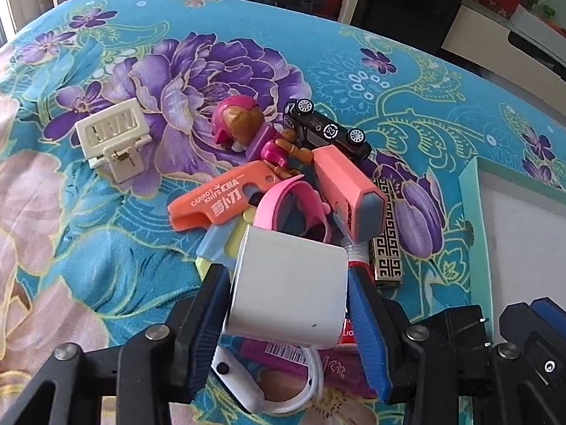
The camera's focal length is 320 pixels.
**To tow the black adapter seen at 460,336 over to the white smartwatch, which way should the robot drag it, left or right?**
left

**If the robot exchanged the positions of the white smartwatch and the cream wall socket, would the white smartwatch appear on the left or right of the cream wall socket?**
left

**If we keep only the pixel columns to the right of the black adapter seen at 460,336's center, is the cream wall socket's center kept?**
no

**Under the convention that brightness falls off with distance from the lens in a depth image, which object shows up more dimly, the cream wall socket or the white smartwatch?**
the cream wall socket

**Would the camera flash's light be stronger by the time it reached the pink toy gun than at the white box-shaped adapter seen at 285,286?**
no

